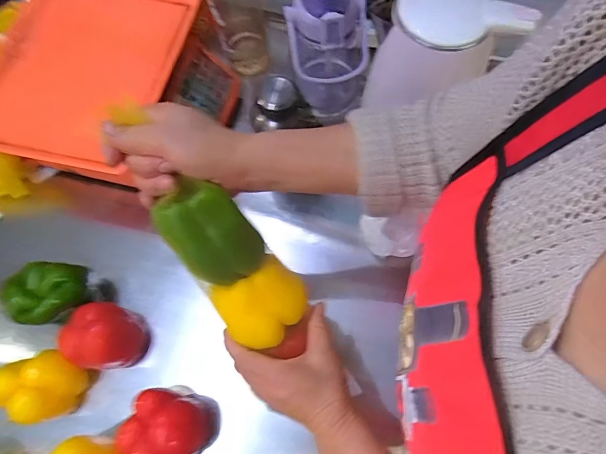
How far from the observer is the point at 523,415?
0.181m

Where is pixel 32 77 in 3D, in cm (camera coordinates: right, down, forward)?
(-38.8, -21.4, 60.4)

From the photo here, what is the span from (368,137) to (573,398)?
25.3cm

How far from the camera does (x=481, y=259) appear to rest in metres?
0.223

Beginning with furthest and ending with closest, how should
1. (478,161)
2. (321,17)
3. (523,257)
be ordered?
(321,17) → (478,161) → (523,257)

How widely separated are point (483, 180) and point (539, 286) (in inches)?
3.03

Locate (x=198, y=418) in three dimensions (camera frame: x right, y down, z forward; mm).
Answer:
(-121, 225, 448)

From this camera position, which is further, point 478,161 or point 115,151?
point 115,151

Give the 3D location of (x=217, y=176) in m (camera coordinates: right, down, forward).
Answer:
(-0.073, -0.043, 0.345)

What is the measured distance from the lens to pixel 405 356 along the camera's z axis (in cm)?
30.7

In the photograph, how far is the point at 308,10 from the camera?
50.5 centimetres

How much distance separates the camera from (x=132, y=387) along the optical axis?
512mm

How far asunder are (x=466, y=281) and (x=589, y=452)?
0.101m

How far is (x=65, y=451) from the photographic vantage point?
39.9 centimetres

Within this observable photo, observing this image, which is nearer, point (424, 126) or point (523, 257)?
point (523, 257)

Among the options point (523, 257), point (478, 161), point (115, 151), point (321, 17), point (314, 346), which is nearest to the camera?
point (523, 257)

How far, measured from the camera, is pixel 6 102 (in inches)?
23.17

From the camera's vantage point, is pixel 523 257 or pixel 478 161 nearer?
pixel 523 257

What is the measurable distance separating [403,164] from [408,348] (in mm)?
165

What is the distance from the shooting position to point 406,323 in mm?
316

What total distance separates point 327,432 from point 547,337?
25.8cm

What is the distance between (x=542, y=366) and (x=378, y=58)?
0.418 meters

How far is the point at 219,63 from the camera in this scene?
0.642m
